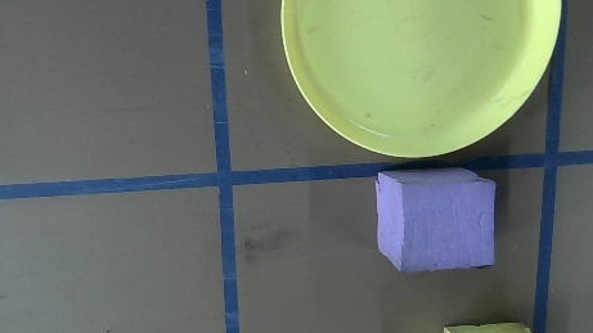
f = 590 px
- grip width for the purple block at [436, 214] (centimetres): 7.6
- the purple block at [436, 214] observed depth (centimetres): 37.9
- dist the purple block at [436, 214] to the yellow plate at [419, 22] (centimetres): 13.4
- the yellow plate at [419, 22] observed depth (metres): 0.405
